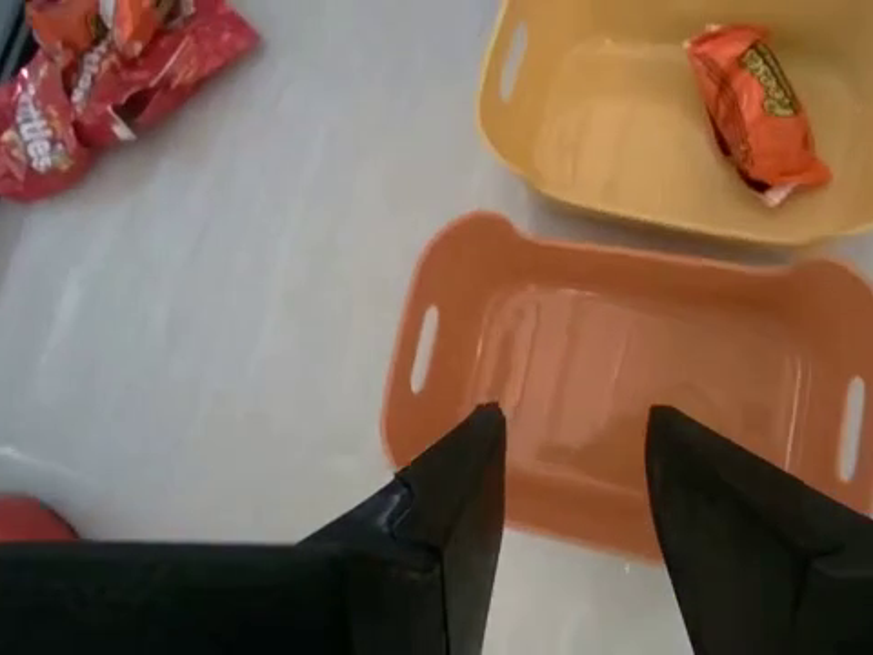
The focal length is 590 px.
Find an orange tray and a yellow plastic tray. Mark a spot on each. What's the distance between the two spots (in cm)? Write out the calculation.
Orange tray: pixel (581, 333), depth ≈ 24.8 cm
Yellow plastic tray: pixel (593, 120), depth ≈ 26.4 cm
Difference across the image ≈ 9.6 cm
Depth difference = 26.4 - 24.8 = 1.6 cm
Total distance = sqrt(difference across the image^2 + depth difference^2) = sqrt(9.6^2 + 1.6^2) = 9.7 cm
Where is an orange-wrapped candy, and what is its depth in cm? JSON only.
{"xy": [746, 90], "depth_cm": 23.0}
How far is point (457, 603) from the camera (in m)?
0.07
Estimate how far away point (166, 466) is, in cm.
28.5
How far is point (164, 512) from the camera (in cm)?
28.1
